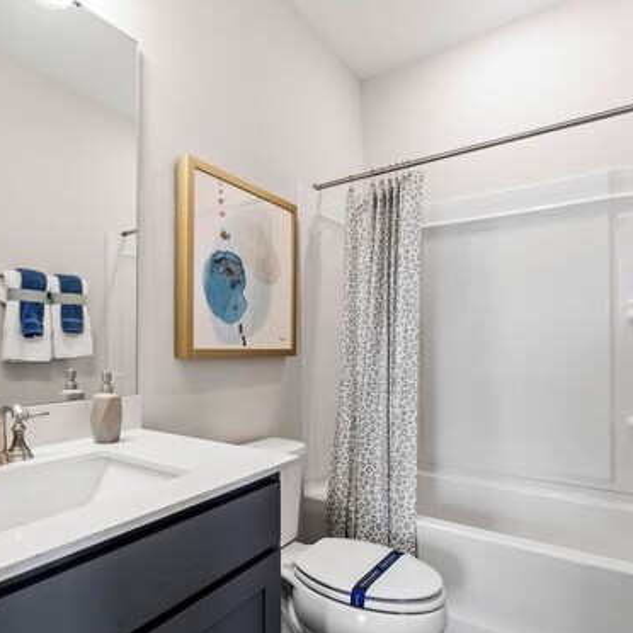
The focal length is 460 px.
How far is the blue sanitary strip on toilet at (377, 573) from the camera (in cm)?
125.6
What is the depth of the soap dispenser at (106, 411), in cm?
116.8
